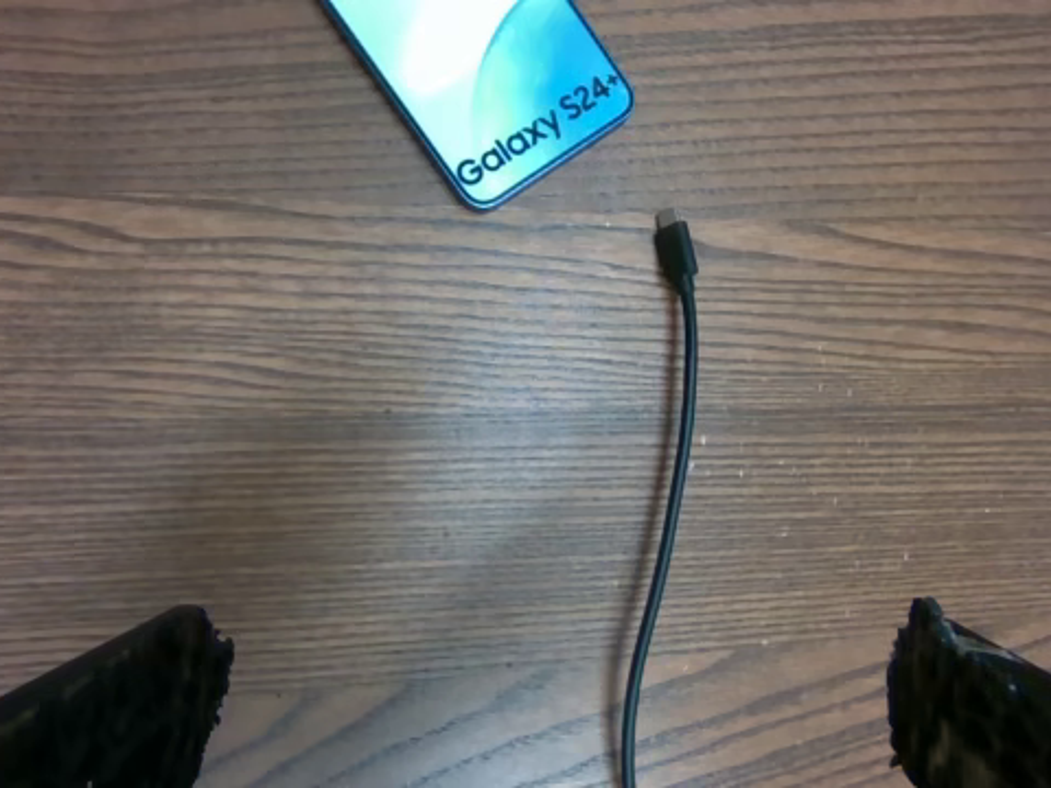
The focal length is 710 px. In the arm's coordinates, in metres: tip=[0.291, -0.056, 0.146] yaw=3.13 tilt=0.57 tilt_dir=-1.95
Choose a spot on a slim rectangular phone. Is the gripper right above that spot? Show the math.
Slim rectangular phone: at (493, 68)
Where the gripper would land: (464, 521)
Gap right in the picture ≈ 0.006 m
Gap up in the picture ≈ 0.159 m
Picture right, in the arm's axes = (cos(yaw), sin(yaw)) = (cos(3.13), sin(3.13)) = (-1.000, 0.012)
Picture up, in the arm's axes = (-sin(yaw), cos(yaw)) = (-0.012, -1.000)
Move = gap right · picture right + gap up · picture up = 0.006 · (-1.000, 0.012) + 0.159 · (-0.012, -1.000) = (-0.008, -0.159) m
Goal = tip + move = (0.291, -0.056) + (-0.008, -0.159) = (0.283, -0.215) m
Length of the move = √((-0.008)² + (-0.159)²) = 0.159 m
Lined up (within 0.02 m)? 0.159 ≥ 0.02, so no
